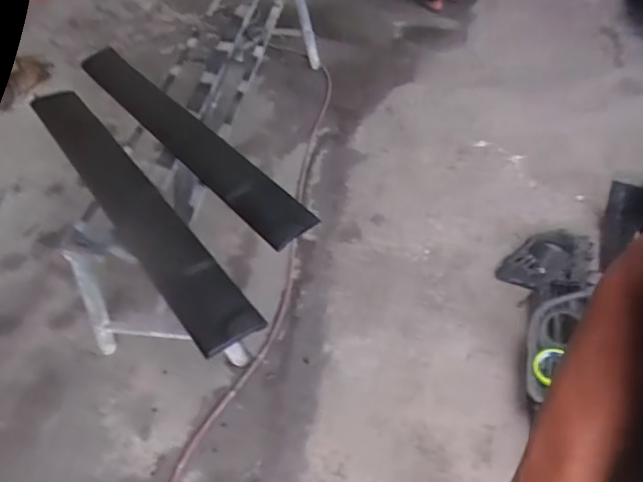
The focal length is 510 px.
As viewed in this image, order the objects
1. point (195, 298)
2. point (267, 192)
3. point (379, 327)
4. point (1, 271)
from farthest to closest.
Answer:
1. point (1, 271)
2. point (379, 327)
3. point (267, 192)
4. point (195, 298)

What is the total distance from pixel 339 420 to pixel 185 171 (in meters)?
0.783

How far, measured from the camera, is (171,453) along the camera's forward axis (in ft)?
4.424

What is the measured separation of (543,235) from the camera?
5.437 ft

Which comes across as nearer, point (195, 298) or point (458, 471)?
point (195, 298)

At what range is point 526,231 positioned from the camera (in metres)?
1.677

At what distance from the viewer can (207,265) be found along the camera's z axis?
107.8 cm

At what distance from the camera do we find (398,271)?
5.402ft

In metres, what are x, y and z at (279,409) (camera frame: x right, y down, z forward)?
(-0.115, 0.467, 1.419)

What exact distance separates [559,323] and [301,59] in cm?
176.1

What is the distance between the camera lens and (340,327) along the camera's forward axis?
5.075 ft

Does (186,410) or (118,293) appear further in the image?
(118,293)

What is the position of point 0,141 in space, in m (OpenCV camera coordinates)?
(-1.244, -0.386, 1.990)

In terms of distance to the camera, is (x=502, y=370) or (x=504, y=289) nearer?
(x=502, y=370)

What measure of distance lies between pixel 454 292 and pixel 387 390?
0.375 m

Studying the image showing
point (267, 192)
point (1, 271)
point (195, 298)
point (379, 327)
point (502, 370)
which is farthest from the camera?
point (1, 271)

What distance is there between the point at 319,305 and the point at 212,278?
0.590 metres

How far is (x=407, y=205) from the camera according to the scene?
1859 mm

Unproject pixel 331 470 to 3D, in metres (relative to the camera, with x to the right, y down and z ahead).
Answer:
(0.024, 0.580, 1.297)

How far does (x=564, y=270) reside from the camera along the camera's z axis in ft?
4.898

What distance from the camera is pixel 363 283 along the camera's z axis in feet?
5.319

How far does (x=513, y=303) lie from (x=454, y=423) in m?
0.407

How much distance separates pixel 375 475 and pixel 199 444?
469 mm
